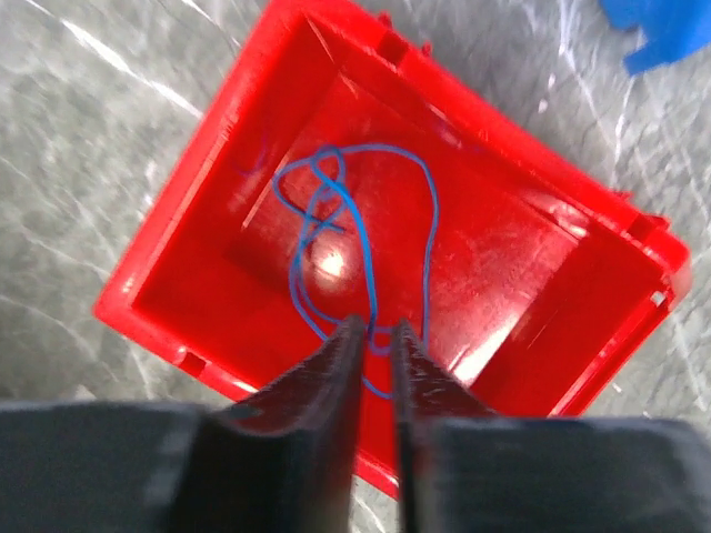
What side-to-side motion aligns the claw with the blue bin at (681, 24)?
Right by 3.6 inches.
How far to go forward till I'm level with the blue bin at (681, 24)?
2.7 inches.
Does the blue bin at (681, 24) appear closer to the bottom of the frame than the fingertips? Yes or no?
No.
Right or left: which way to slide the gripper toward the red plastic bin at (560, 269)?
Right.
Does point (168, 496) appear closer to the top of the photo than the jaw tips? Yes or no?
No.
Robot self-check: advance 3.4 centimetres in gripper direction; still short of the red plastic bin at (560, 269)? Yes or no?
Yes.
